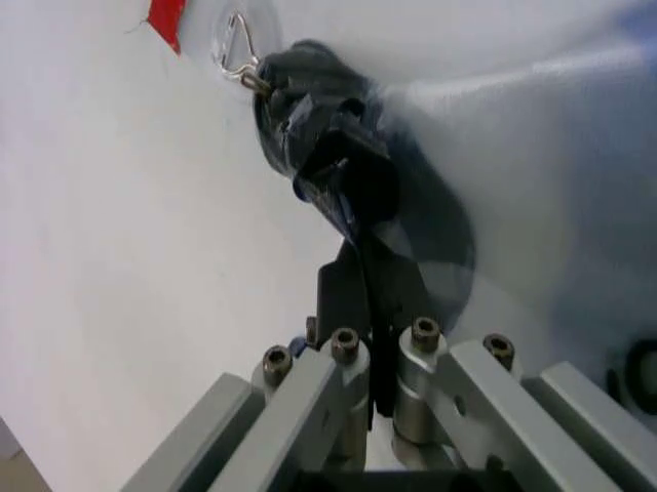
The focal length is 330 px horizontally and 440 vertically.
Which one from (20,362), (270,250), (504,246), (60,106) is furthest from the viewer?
(20,362)

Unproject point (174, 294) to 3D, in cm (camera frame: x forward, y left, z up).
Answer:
(25.0, 11.4, -2.6)

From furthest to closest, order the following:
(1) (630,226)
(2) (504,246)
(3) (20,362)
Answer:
(3) (20,362), (2) (504,246), (1) (630,226)

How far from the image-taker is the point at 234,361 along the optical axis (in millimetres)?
238

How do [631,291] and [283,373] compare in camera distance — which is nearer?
[283,373]

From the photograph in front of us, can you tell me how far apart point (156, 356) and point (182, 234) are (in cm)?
11.3

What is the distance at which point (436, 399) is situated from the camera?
0.275 ft

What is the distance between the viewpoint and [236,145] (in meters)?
0.181

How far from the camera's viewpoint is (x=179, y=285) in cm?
24.4

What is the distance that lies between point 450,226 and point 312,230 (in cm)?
7.2

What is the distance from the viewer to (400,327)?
0.096 meters

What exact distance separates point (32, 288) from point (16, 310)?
7.1 centimetres

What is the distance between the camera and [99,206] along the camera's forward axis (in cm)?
26.4

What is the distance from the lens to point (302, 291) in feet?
0.623

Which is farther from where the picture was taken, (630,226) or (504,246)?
(504,246)

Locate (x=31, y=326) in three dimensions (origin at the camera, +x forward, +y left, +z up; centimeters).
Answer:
(41.1, 36.6, -7.3)

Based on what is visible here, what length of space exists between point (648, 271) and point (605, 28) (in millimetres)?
56

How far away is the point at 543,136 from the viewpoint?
9.8 cm

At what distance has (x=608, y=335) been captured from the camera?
110 mm

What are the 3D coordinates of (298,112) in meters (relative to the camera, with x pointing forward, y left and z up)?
(0.122, 0.010, 0.038)

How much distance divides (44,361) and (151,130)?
1.220 ft

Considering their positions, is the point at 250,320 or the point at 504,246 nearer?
the point at 504,246

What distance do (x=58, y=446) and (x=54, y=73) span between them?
0.482 m
